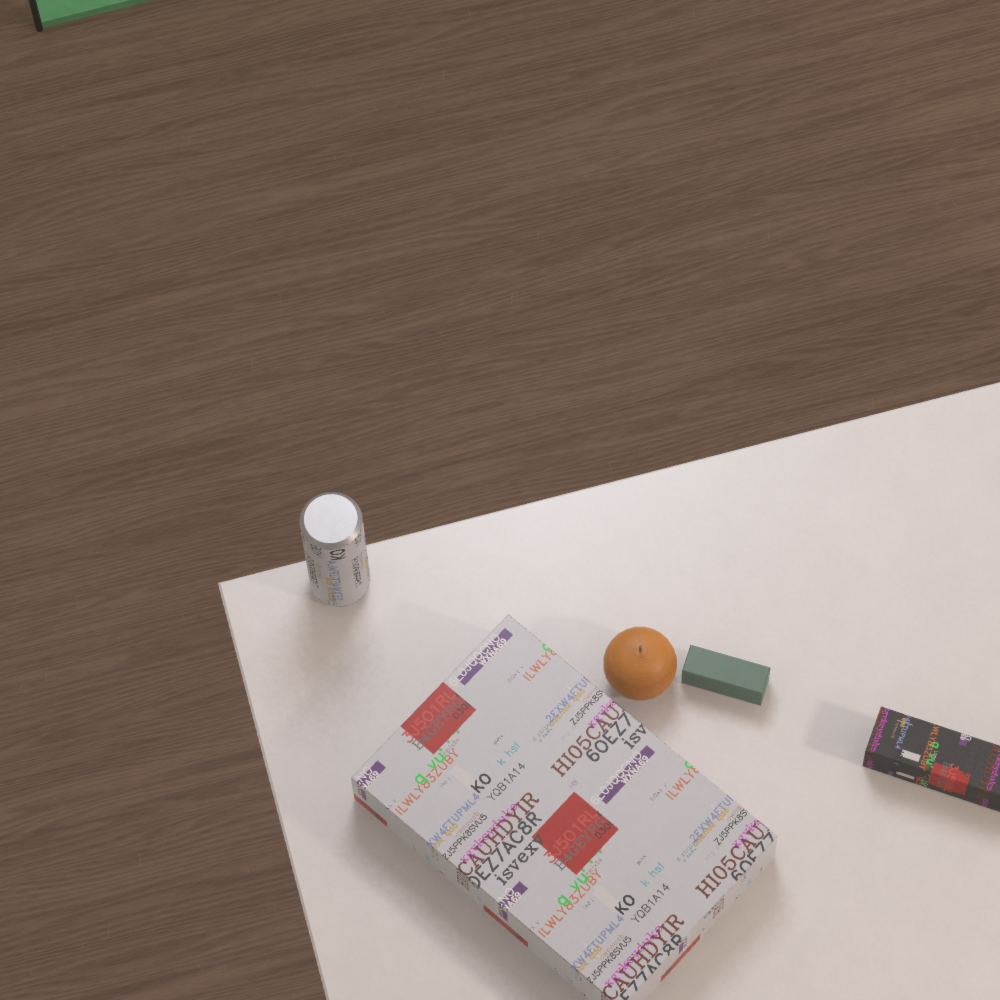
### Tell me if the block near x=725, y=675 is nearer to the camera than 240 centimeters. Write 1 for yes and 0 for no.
0

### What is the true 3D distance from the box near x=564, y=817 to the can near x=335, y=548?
Approx. 30 centimeters.

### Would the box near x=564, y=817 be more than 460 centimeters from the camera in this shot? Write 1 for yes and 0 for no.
0

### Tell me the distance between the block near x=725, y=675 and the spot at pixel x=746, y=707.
Approx. 4 centimeters.

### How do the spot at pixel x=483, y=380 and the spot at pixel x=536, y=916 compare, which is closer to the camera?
The spot at pixel x=536, y=916.

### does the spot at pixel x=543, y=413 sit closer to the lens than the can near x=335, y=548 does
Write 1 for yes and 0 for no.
0

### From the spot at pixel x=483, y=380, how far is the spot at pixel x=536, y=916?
Approx. 131 centimeters.

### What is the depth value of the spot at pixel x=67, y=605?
Approx. 425 centimeters.

